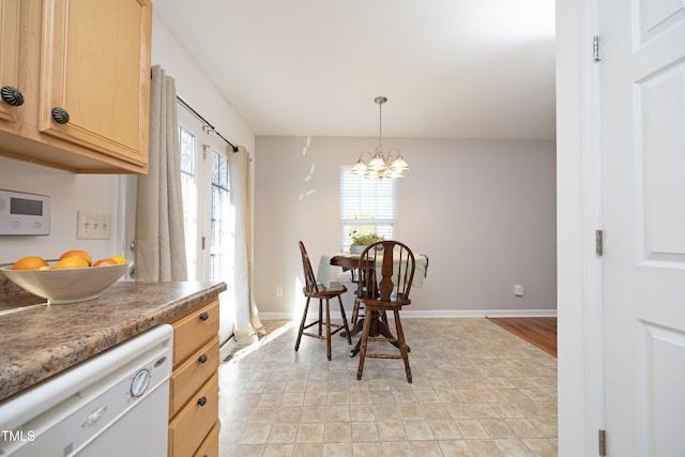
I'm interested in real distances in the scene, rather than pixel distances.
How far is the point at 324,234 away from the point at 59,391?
3.51m

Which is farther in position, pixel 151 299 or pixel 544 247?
pixel 544 247

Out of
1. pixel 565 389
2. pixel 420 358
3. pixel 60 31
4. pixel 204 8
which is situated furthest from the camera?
pixel 420 358

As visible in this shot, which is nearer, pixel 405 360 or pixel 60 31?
pixel 60 31

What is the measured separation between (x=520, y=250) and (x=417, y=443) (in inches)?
136

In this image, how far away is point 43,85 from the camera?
0.78m

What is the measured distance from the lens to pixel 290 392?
204 centimetres

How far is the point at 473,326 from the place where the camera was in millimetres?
3584

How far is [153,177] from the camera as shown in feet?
5.08

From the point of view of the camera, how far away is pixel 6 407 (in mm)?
407

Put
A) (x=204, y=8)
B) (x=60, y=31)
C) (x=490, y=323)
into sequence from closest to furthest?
(x=60, y=31) < (x=204, y=8) < (x=490, y=323)

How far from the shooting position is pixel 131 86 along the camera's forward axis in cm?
110

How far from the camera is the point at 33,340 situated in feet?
1.82

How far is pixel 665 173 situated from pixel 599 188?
0.20m

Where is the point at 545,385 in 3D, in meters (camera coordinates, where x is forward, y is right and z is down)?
(2.14, 1.50, 1.17)

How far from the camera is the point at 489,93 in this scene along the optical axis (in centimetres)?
288

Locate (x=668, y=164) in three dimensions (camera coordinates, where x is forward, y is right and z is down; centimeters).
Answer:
(91, 103, -20)

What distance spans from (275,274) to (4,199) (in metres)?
3.06

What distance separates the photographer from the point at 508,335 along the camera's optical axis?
3.27m

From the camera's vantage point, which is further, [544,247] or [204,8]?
[544,247]

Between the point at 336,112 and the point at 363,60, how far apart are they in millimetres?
1008

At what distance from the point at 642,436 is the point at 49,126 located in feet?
6.78

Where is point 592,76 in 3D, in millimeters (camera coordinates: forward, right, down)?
(1136, 982, -597)
